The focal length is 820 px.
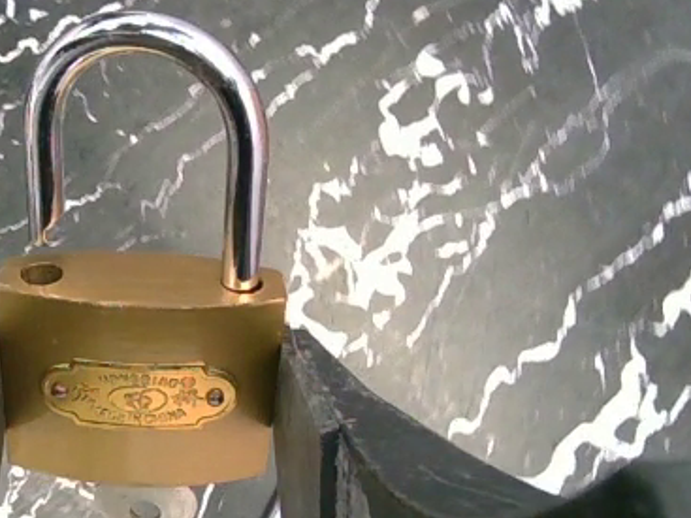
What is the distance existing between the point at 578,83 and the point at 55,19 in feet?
0.65

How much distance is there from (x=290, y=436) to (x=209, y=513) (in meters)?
0.20

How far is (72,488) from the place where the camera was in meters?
0.29

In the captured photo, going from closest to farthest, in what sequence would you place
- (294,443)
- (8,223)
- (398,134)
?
(294,443)
(8,223)
(398,134)

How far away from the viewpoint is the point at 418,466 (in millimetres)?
85

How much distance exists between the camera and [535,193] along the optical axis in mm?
322

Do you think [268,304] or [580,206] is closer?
[268,304]

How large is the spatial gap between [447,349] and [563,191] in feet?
0.24

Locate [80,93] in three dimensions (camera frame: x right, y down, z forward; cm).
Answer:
(-10.0, -6.3, 29.5)

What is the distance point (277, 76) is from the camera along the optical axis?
0.31 m

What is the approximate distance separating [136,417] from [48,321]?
0.02m

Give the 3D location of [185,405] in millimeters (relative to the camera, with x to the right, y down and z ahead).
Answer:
(-26, 24, 130)

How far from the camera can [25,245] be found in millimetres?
290

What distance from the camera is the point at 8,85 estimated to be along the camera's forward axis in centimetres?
29.1

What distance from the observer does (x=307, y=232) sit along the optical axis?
307 mm

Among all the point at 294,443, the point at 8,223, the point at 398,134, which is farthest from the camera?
the point at 398,134

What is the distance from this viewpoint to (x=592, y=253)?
0.32 m

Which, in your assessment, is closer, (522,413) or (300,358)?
(300,358)

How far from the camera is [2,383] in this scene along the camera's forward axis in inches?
4.97

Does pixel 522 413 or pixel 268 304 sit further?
pixel 522 413

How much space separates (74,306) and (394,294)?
0.652 ft

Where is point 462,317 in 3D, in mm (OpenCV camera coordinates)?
(41, 21, 316)

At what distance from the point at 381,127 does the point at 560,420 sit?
126 millimetres
